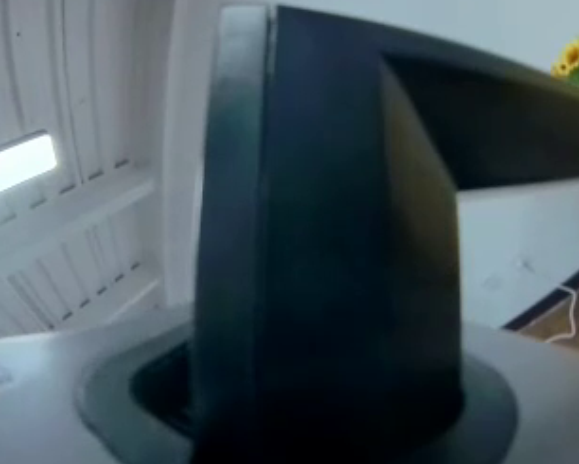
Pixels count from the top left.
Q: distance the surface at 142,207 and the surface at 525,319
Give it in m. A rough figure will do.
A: Around 3.04 metres.
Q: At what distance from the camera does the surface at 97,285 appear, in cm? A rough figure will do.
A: Around 285 centimetres.
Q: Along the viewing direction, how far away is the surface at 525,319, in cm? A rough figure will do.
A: Around 129 centimetres.
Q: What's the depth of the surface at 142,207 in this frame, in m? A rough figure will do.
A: Around 2.58 metres.
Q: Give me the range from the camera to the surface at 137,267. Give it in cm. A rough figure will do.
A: Around 333 centimetres.
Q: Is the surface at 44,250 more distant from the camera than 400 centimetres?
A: No.
